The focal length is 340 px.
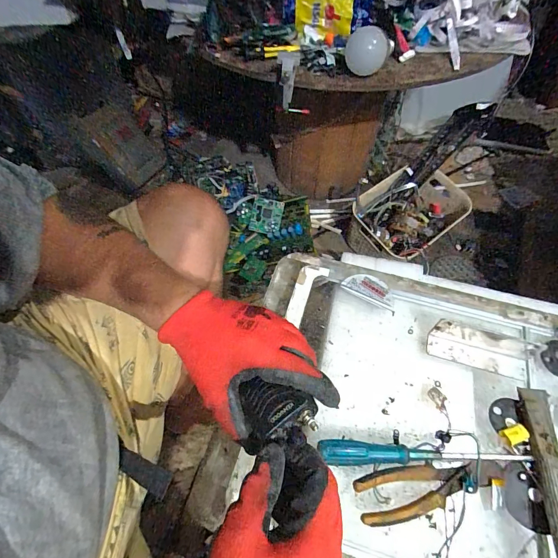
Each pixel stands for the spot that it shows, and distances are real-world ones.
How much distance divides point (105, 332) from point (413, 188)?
0.80m

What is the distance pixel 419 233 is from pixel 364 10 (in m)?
0.49

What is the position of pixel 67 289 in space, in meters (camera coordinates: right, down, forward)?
(-0.223, 0.011, 0.359)

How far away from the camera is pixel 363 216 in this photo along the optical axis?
85.9 centimetres

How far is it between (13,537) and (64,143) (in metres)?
1.10

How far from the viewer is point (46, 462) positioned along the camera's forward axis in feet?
0.85

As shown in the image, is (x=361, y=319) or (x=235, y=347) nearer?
(x=235, y=347)

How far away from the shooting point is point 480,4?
578mm

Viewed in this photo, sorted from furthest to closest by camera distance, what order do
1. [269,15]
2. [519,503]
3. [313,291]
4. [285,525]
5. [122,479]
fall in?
[269,15]
[313,291]
[519,503]
[122,479]
[285,525]

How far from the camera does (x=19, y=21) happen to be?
887 mm

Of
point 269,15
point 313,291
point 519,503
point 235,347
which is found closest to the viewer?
point 235,347

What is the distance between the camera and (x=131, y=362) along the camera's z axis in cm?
42.0

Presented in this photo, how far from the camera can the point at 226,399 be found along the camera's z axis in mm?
292

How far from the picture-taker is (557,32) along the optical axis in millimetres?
1287

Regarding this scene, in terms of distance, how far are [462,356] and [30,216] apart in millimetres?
551

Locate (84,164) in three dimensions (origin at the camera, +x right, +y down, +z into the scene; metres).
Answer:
(-0.606, -0.356, 1.060)

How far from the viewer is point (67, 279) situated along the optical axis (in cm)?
35.3

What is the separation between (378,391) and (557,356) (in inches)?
10.43

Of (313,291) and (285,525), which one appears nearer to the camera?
(285,525)

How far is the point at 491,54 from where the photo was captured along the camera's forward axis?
0.60 metres

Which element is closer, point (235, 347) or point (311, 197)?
point (235, 347)

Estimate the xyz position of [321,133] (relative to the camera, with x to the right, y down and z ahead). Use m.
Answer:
(0.109, -0.368, 0.863)

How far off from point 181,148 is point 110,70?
288 mm
